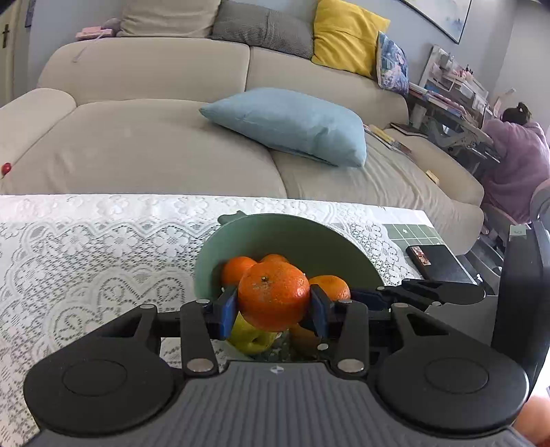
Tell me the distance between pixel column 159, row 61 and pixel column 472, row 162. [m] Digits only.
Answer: 1.912
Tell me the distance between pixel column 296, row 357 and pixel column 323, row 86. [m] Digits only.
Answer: 1.191
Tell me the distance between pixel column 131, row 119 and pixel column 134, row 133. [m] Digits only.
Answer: 0.111
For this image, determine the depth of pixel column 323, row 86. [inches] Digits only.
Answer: 42.7
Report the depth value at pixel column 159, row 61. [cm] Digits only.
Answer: 80.9
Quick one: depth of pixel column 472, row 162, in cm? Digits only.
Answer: 133.3
